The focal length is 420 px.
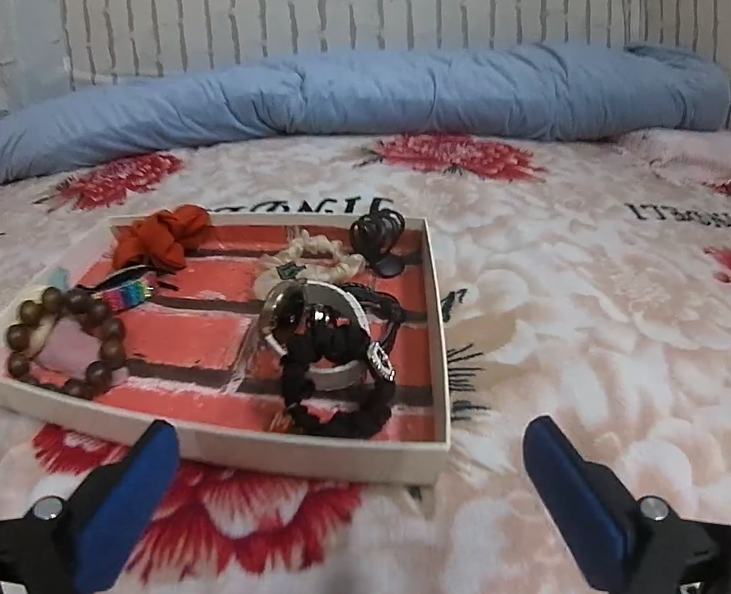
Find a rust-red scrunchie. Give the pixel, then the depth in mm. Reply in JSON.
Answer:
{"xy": [163, 238], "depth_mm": 324}

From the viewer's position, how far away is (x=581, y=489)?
0.250 ft

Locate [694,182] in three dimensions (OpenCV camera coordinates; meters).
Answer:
(0.625, -0.215, 0.593)

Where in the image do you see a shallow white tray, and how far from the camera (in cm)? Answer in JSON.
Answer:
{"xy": [320, 452], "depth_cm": 17.6}

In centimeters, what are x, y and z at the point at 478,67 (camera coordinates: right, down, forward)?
(23.2, -46.3, 73.8)

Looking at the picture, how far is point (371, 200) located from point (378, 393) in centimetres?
29.9

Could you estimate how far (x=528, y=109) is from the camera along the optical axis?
700 mm

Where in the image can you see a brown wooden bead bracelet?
(65, 341)

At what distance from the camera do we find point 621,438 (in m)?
0.20

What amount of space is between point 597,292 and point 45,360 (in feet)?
1.40

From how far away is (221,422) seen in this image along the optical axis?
0.717 ft

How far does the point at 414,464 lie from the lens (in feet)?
0.59

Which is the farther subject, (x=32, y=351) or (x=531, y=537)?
(x=32, y=351)

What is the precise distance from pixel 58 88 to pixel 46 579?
149.1 cm

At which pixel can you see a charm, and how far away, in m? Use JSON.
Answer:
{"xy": [335, 387], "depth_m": 0.238}

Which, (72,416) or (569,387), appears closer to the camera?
(72,416)

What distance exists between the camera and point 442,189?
483 millimetres

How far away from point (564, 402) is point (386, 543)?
13.4 centimetres

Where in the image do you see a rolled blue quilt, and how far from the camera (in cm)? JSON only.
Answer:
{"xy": [335, 95], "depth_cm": 70.7}

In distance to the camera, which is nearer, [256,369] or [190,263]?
[256,369]

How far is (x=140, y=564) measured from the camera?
5.68 inches

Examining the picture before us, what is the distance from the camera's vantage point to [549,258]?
351mm

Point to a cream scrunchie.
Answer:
[314,258]
